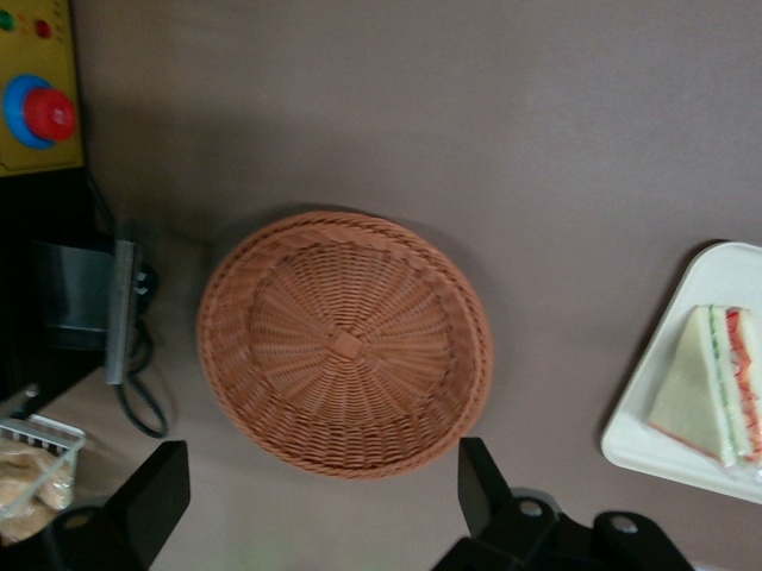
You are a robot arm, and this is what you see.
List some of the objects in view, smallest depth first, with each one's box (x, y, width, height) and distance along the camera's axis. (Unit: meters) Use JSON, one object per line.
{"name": "yellow control box", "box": [0, 0, 83, 177], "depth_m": 0.374}
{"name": "sandwich", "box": [648, 306, 114, 160], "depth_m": 0.413}
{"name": "white tray", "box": [602, 243, 160, 260], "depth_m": 0.434}
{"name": "brown wicker basket", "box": [198, 212, 295, 266], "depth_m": 0.488}
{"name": "plastic-wrapped bread", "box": [0, 440, 73, 69], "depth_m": 0.581}
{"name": "white wire basket", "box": [0, 415, 86, 105], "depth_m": 0.583}

